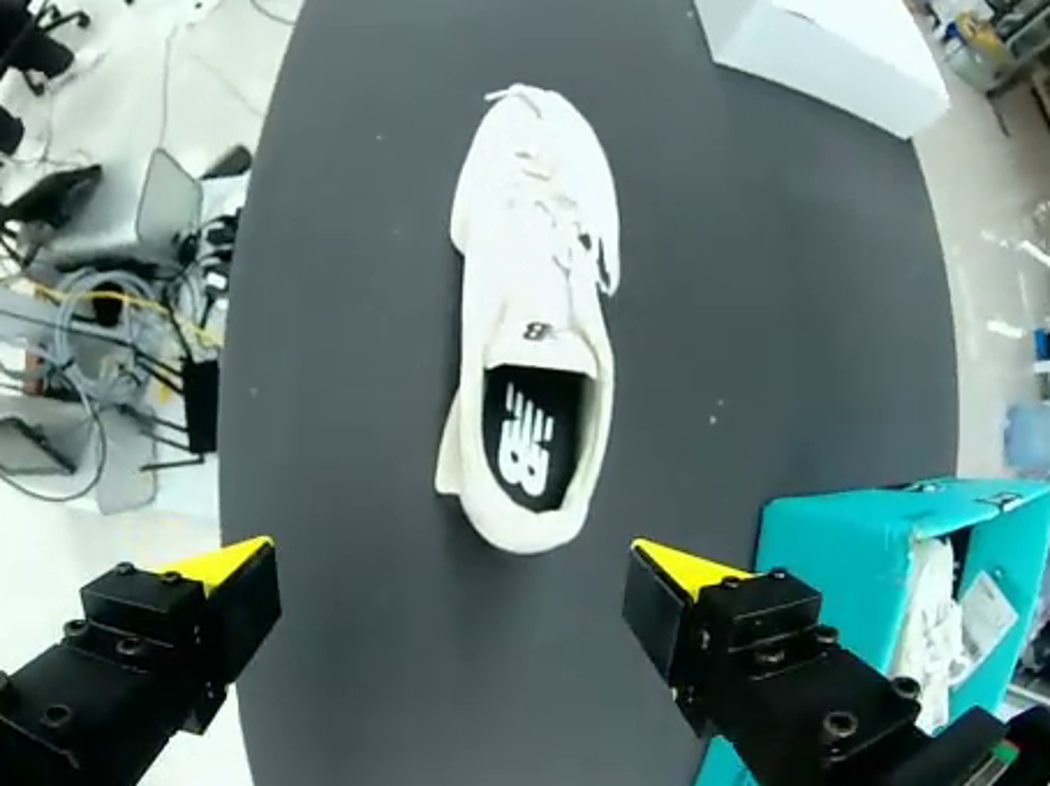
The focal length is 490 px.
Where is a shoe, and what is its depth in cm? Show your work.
Location: (535, 218)
Edges: (461, 316), (604, 325)
Apparent size = √((604 − 461)² + (325 − 316)²) = 143 px
True size ≈ 7.0 cm
Depth = focal length × true size / apparent size = 490 × 7.0 / 143 = 24.0 cm
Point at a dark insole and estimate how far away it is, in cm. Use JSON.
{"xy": [530, 403], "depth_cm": 28.5}
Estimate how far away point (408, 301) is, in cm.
32.6
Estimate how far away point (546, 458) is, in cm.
28.2
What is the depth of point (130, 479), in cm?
83.0
